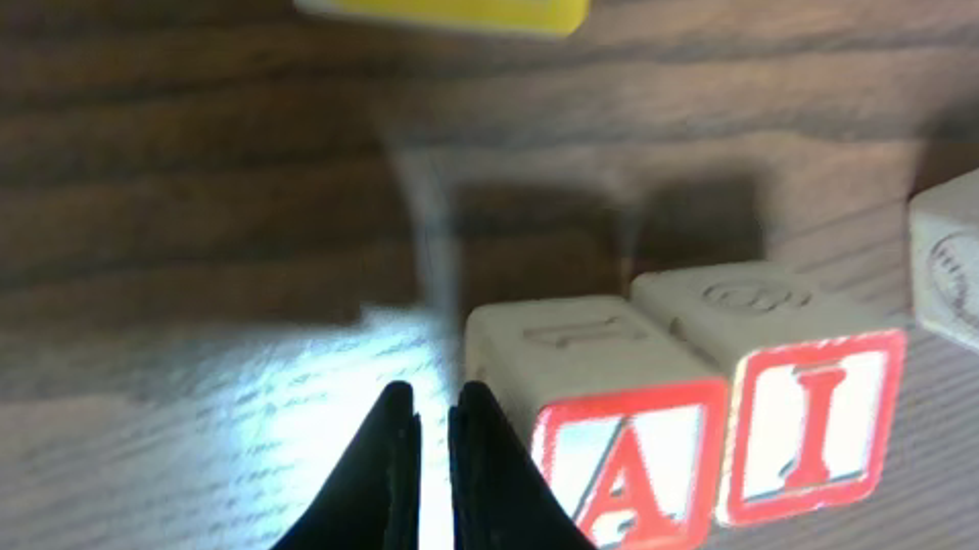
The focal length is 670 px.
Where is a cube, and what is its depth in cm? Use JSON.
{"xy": [808, 354], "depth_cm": 9.5}
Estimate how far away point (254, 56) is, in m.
0.095
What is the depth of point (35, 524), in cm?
10.3
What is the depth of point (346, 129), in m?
0.101
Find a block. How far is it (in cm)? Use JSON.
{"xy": [614, 401], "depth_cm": 8.8}
